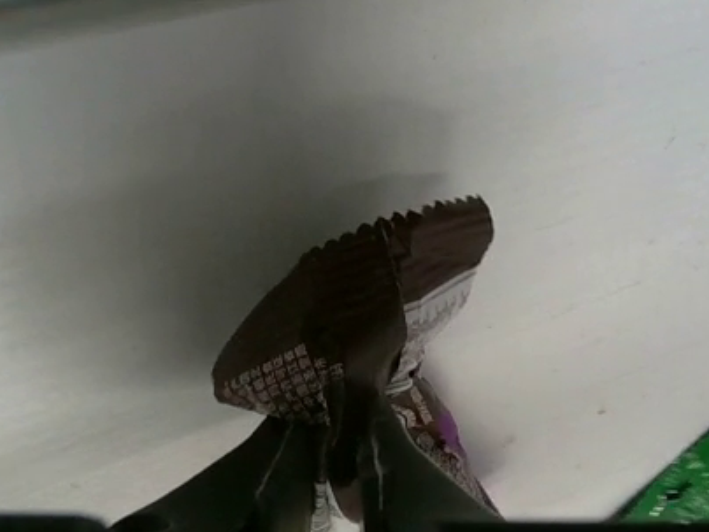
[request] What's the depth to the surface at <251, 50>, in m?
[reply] Around 0.110 meters.
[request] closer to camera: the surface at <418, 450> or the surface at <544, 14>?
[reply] The surface at <418, 450>.
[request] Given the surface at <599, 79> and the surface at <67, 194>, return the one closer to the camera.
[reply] The surface at <67, 194>.
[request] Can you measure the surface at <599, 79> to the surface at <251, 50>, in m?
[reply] Around 0.072 meters.
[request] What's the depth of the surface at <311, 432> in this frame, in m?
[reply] Around 0.121 meters.
